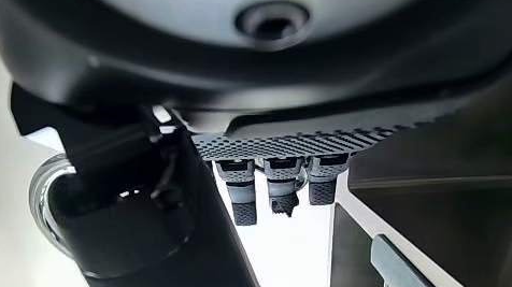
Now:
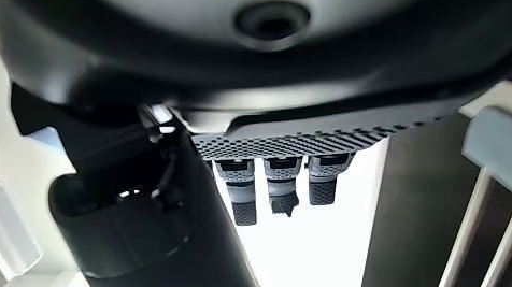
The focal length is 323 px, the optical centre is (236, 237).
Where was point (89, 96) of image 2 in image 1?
on the gripper
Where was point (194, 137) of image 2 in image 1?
on the gripper
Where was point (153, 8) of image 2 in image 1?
on the gripper
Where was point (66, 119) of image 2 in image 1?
on the gripper
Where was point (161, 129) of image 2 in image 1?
on the gripper
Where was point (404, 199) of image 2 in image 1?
out of view
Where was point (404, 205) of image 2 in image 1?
out of view
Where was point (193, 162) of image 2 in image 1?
on the gripper
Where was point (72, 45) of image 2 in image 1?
on the gripper
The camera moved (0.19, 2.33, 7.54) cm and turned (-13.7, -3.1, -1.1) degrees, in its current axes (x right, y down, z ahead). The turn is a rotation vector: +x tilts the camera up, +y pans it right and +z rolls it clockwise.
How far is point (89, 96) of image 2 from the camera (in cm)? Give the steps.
Same point in image 1: it moves with the camera, so can't triangulate
Depth by eye ≈ 4.8 cm
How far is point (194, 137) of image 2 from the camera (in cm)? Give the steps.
Same point in image 1: it moves with the camera, so can't triangulate
Depth by eye ≈ 6.7 cm
